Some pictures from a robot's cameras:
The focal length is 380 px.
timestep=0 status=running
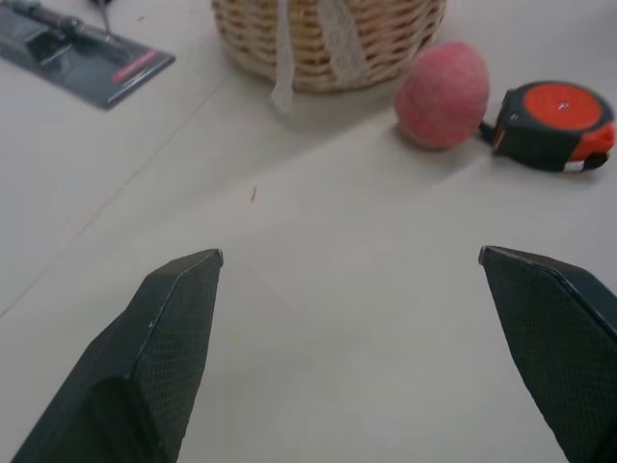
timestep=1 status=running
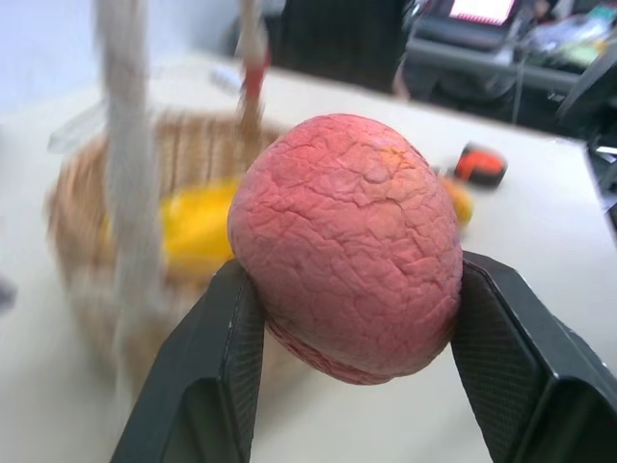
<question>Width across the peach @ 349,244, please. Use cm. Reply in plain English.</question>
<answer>Just about 4.6 cm.</answer>
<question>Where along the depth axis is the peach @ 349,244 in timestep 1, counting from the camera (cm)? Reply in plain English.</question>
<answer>The depth is 7.3 cm.</answer>
